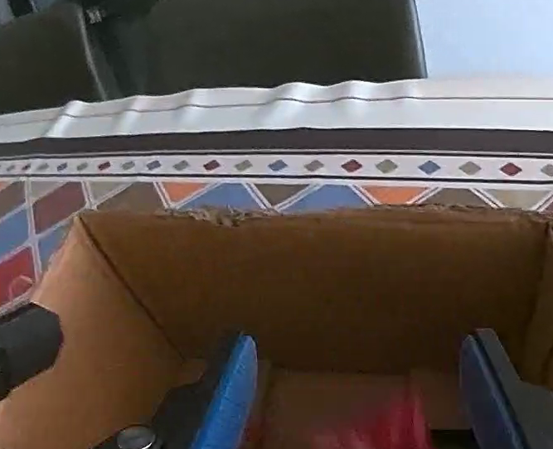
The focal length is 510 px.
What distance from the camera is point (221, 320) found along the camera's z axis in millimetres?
294

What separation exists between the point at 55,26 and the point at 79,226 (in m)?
0.70

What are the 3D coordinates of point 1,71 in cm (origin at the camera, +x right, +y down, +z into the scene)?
(-53.5, -27.7, 84.2)

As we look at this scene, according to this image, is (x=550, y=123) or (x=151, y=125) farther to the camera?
(x=151, y=125)

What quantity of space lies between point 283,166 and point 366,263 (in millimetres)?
279

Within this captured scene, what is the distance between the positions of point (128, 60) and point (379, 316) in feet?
5.91

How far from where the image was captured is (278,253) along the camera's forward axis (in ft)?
0.76

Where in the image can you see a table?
(516, 105)

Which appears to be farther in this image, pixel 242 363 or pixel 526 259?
pixel 526 259

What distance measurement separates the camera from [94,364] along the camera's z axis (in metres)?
0.26

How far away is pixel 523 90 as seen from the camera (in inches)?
19.21

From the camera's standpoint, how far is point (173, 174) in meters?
0.52

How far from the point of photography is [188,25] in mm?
630

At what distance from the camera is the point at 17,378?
0.395ft

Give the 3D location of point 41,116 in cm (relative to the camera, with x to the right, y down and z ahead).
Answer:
(-37.3, -16.1, 72.6)

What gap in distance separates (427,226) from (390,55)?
16.48 inches

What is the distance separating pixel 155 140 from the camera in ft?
1.91

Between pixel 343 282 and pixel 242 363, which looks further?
pixel 343 282
